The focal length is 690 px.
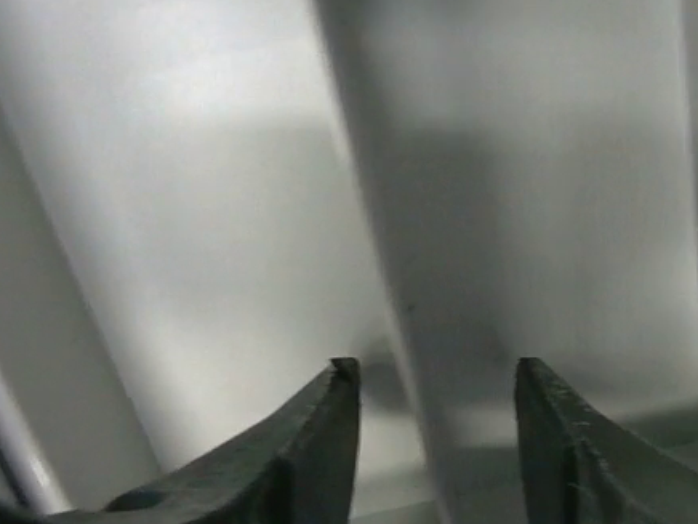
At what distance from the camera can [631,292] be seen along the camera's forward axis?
0.15 meters

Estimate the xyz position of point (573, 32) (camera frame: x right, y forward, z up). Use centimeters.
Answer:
(4.3, 13.0, 4.4)

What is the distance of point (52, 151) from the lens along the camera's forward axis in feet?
0.46

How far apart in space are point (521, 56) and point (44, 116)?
0.297 ft

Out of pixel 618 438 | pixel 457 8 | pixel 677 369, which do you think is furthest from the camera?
pixel 677 369

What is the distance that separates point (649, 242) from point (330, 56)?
0.08 meters

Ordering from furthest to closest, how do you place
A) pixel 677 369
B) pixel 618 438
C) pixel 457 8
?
pixel 677 369, pixel 457 8, pixel 618 438

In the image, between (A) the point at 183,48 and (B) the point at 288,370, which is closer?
(A) the point at 183,48

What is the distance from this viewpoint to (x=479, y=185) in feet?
0.46

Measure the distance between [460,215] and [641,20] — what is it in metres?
0.05

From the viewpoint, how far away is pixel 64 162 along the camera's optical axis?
14.2 centimetres

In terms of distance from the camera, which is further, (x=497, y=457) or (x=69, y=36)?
(x=497, y=457)

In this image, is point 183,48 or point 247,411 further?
point 247,411

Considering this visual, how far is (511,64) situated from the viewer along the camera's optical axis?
13.3 centimetres

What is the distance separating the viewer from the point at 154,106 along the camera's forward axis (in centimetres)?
13.8

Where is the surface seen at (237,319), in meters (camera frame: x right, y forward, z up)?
(-0.023, 0.152, -0.012)

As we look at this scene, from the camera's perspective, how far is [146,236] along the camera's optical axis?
147mm

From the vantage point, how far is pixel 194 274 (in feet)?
0.49

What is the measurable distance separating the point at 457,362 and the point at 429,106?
0.184 feet

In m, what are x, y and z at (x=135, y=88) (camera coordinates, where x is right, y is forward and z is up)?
(-0.039, 0.137, 0.032)

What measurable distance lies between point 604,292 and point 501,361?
2.7cm

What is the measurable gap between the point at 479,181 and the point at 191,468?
8.1 centimetres

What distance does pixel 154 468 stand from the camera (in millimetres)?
163
